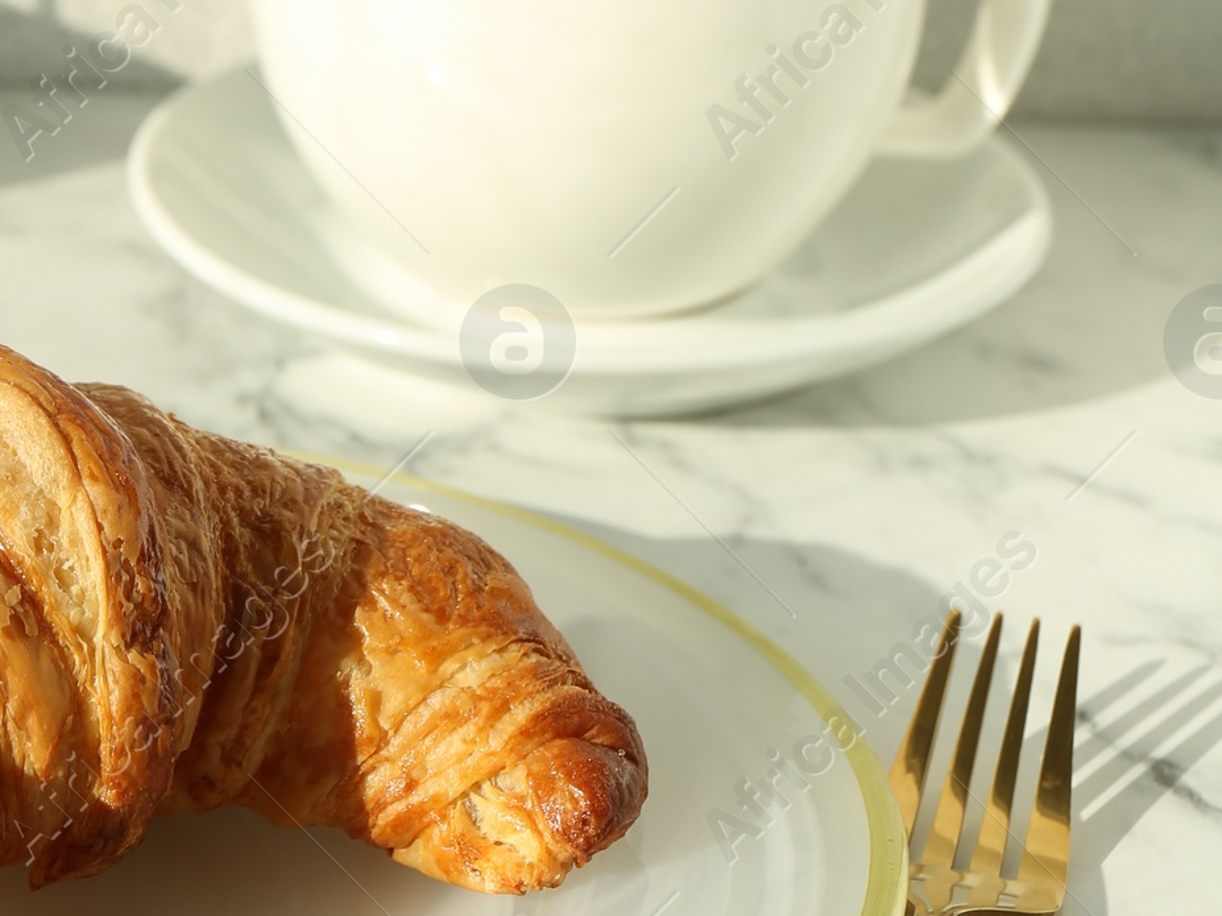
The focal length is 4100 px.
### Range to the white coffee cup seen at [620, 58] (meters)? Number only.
0.631

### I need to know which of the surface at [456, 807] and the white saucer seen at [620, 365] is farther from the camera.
white saucer seen at [620, 365]

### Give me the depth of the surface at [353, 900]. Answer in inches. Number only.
20.8

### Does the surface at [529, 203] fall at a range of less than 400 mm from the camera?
No.

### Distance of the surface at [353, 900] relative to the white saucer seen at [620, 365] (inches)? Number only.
5.4

